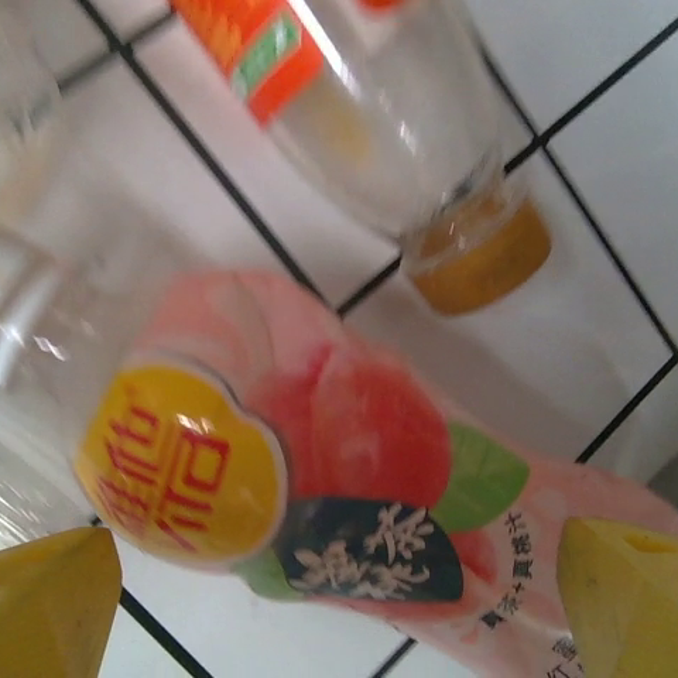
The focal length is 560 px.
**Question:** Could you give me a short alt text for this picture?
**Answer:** Plastic drink bottles lie on a white tiled surface between a gripper's yellow fingertips.

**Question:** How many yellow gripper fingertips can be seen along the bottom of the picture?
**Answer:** Two yellow fingertips can be seen.

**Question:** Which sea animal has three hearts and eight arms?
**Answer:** An octopus

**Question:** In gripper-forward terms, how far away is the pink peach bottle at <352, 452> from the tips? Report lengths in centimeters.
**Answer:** 2.0

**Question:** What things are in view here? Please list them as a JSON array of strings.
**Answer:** ["bottle with a pink peach label", "clear bottle with an orange cap", "white tiles with dark grout lines", "yellow gripper fingertips"]

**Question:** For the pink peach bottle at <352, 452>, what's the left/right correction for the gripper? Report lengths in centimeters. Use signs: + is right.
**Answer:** 0.4

